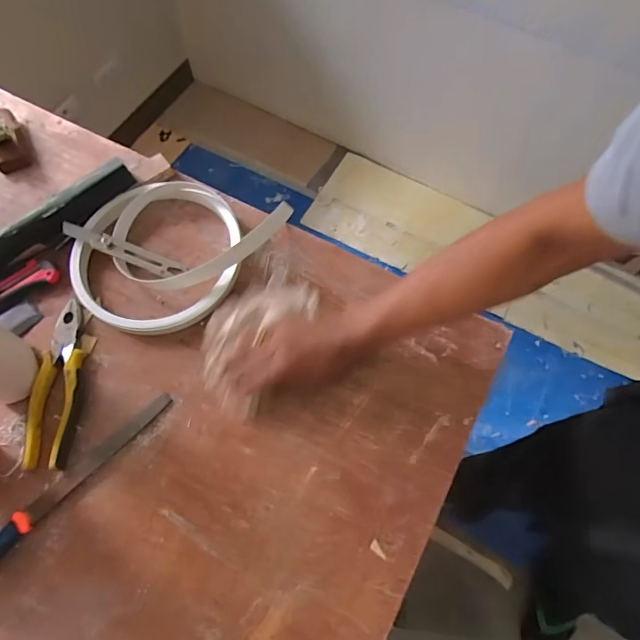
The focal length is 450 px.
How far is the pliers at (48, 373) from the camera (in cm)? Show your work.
Edges: (75, 297), (31, 470)
True size across the view ~ 22.0 cm
Size in the image = sqrt((75 - 31)**2 + (470 - 297)**2) = 179 px
Distance from the camera = focal length * true size / size in the image = 450 * 22.0 / 179 = 55.3 cm
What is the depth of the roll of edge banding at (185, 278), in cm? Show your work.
Edges: (81, 305), (286, 202)
True size across the view ~ 31.2 cm
Size in the image = sqrt((286 - 81)**2 + (305 - 202)**2) = 229 px
Distance from the camera = focal length * true size / size in the image = 450 * 31.2 / 229 = 61.3 cm
